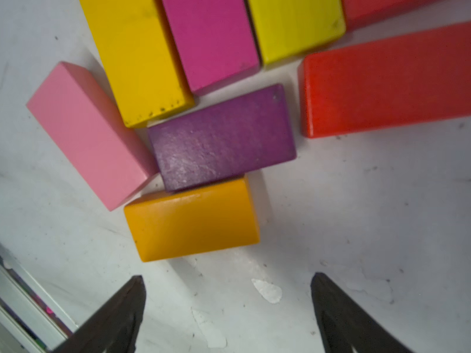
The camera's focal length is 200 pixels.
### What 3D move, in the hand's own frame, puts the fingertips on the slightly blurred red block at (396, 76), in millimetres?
58mm right / 85mm up / 13mm forward

